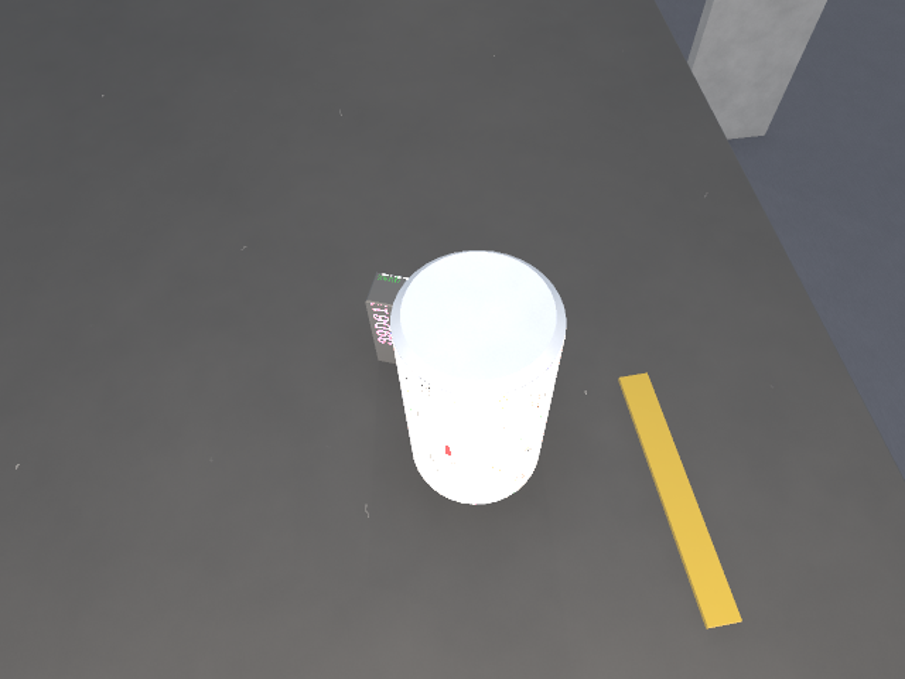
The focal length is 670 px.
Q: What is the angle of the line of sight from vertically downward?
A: 33 degrees
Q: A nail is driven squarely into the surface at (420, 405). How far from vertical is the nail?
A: 90 degrees
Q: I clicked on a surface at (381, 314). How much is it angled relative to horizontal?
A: 90 degrees
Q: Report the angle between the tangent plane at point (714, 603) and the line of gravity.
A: 90 degrees
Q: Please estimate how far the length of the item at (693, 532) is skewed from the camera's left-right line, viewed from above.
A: 80 degrees
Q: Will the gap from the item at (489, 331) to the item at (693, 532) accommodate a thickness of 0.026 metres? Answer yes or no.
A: Yes
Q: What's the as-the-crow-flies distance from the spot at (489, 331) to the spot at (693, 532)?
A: 0.160 metres
